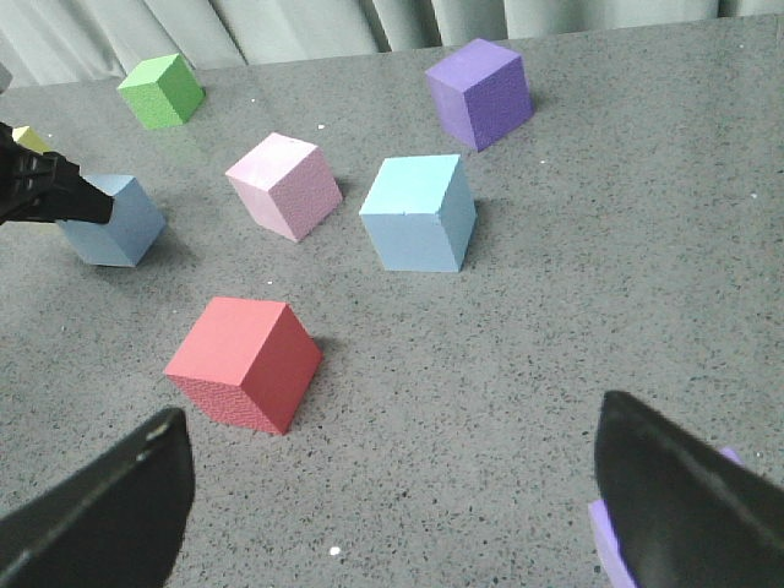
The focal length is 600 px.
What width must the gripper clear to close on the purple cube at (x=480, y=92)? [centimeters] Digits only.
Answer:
8.1
